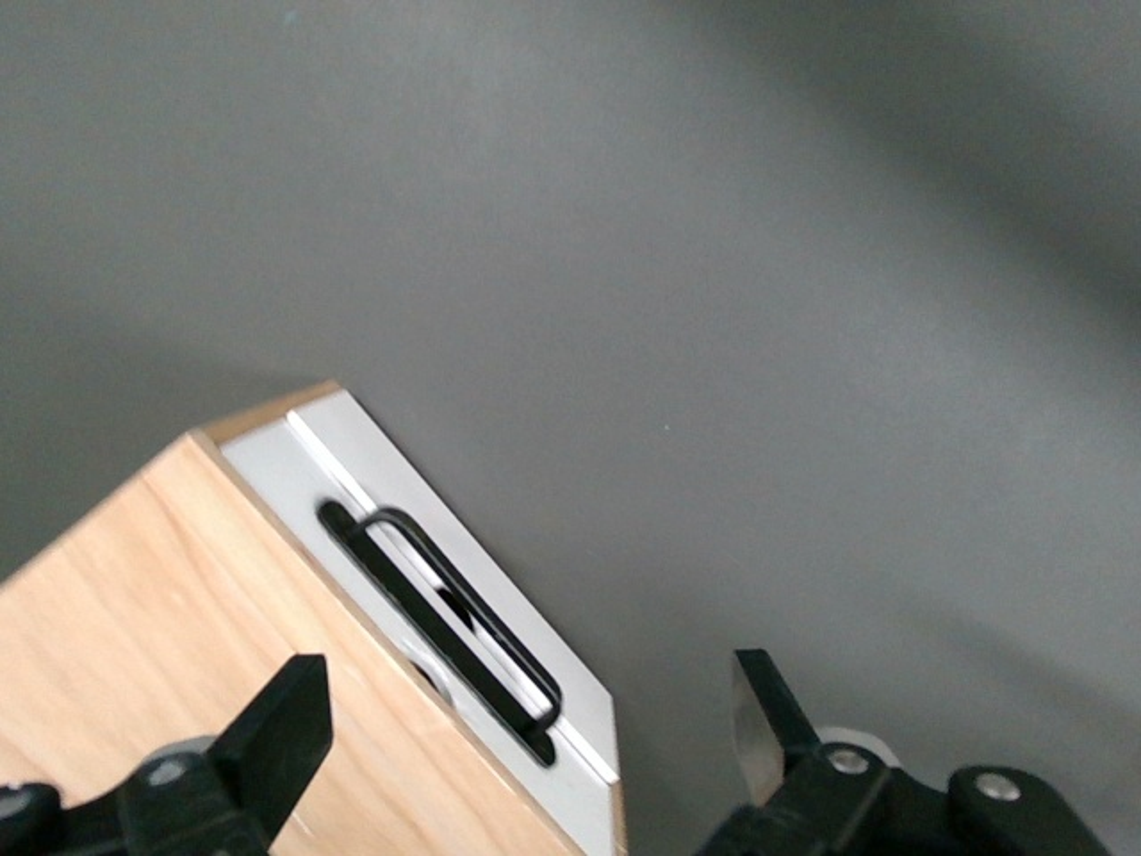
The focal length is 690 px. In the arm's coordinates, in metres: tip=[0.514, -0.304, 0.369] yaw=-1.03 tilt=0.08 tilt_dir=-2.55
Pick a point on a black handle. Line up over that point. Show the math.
Black handle: pixel (350, 534)
Going straight down, the gripper lands at: (560, 435)
Error right in the picture ≈ -0.112 m
Error up in the picture ≈ -0.026 m
Picture right, in the arm's axes = (cos(yaw), sin(yaw)) = (cos(-1.03), sin(-1.03)) = (0.515, -0.857)
Picture up, in the arm's axes = (-sin(yaw), cos(yaw)) = (0.857, 0.515)
Move = error right * picture right + error up * picture up = -0.112 * (0.515, -0.857) + (-0.026) * (0.857, 0.515) = (-0.080, 0.083) m
Target = tip + move = (0.514, -0.304) + (-0.080, 0.083) = (0.434, -0.221) m
Distance to move = sqrt((-0.080)^2 + 0.083^2) = 0.115 m
Lined up already (within 0.02 m)? 0.115 >= 0.02, so no
